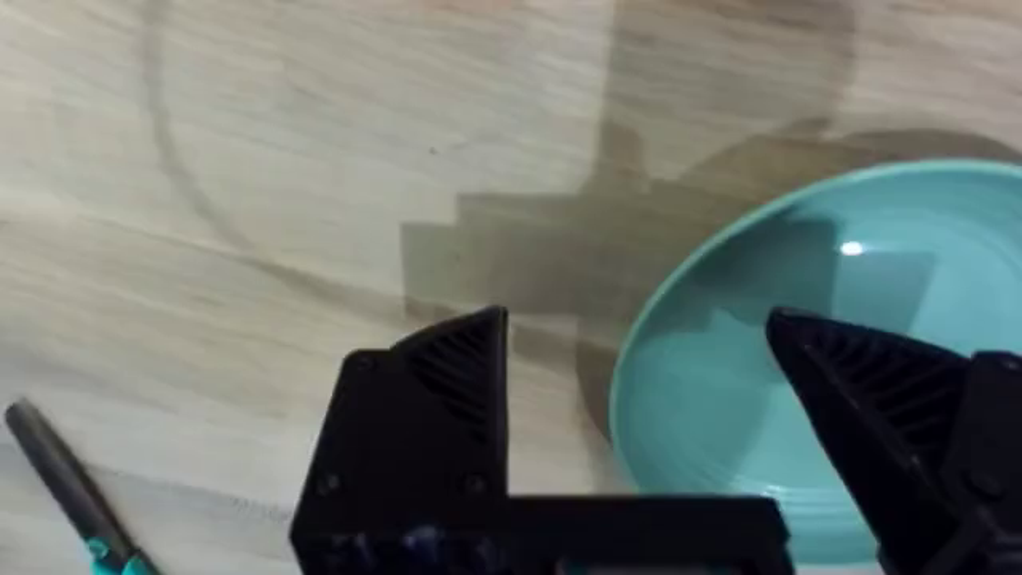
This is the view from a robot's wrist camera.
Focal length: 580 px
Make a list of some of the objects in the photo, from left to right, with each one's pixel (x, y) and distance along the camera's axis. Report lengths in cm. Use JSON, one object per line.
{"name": "black and teal pen", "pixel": [110, 548], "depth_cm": 30.1}
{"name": "teal bowl", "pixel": [700, 401], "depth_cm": 23.0}

